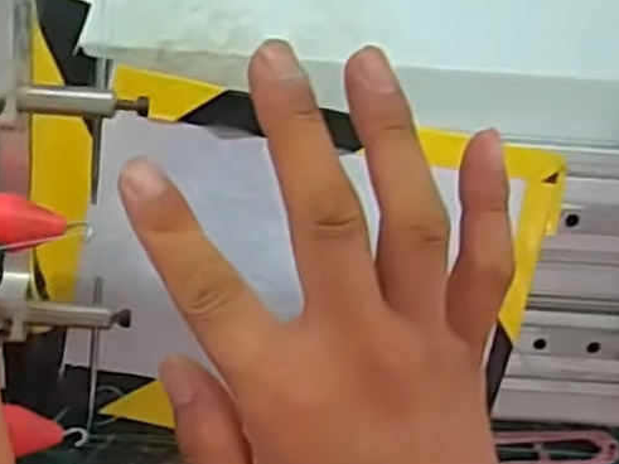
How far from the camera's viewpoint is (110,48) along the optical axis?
1.246ft

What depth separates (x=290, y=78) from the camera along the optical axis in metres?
0.29

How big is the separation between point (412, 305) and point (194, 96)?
13.2cm

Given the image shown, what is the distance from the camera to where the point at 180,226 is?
0.947 feet

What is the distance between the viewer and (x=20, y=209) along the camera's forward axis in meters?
0.28

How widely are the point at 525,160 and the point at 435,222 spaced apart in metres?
0.11

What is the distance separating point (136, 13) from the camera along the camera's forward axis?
38.9 centimetres

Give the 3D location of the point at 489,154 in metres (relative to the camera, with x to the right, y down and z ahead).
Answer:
(0.057, -0.024, 0.303)

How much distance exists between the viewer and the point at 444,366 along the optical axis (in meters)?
0.29

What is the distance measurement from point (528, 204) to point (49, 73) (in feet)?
0.65

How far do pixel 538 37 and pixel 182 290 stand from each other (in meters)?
0.23

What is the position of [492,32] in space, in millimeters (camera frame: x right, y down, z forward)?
(78, -86, 419)

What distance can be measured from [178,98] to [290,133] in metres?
0.09

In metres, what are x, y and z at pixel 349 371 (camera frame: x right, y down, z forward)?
(0.012, 0.044, 0.278)

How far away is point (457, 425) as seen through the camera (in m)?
0.30

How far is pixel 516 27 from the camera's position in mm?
425

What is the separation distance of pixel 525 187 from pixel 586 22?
10.2 centimetres

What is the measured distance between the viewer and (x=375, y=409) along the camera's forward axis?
0.28 meters
